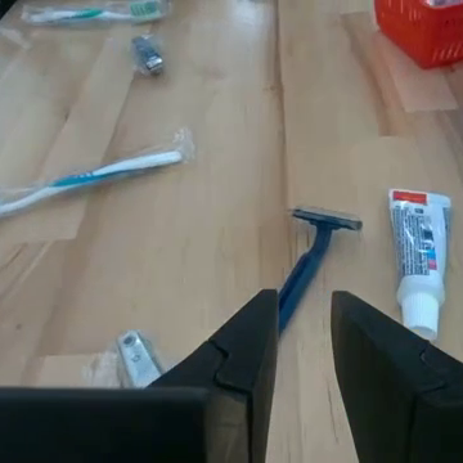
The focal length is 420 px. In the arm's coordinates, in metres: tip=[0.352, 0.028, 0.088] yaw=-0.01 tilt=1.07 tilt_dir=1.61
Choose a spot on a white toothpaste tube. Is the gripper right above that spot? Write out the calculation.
White toothpaste tube: pixel (418, 257)
Spot straight below the gripper: (316, 423)
Offset right in the picture ~ 0.056 m
Offset up in the picture ~ 0.075 m
Picture right, in the arm's axes = (cos(yaw), sin(yaw)) = (cos(-0.01), sin(-0.01)) = (1.000, -0.010)
Picture up, in the arm's axes = (-sin(yaw), cos(yaw)) = (0.010, 1.000)
Move = offset right * picture right + offset up * picture up = 0.056 * (1.000, -0.010) + 0.075 * (0.010, 1.000) = (0.057, 0.074) m
Target = tip + move = (0.352, 0.028) + (0.057, 0.074) = (0.409, 0.102) m
Length of the move = sqrt(0.057**2 + 0.074**2) = 0.093 m
Lined up (within 0.02 m)? 0.093 >= 0.02, so no
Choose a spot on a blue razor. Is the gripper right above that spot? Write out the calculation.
Blue razor: pixel (306, 263)
Spot straight below the gripper: (316, 423)
Offset right in the picture ~ -0.001 m
Offset up in the picture ~ 0.086 m
Picture right, in the arm's axes = (cos(yaw), sin(yaw)) = (cos(-0.01), sin(-0.01)) = (1.000, -0.010)
Picture up, in the arm's axes = (-sin(yaw), cos(yaw)) = (0.010, 1.000)
Move = offset right * picture right + offset up * picture up = -0.001 * (1.000, -0.010) + 0.086 * (0.010, 1.000) = (0.000, 0.086) m
Target = tip + move = (0.352, 0.028) + (0.000, 0.086) = (0.352, 0.114) m
Length of the move = sqrt(0.000**2 + 0.086**2) = 0.086 m
Lined up (within 0.02 m)? 0.086 >= 0.02, so no
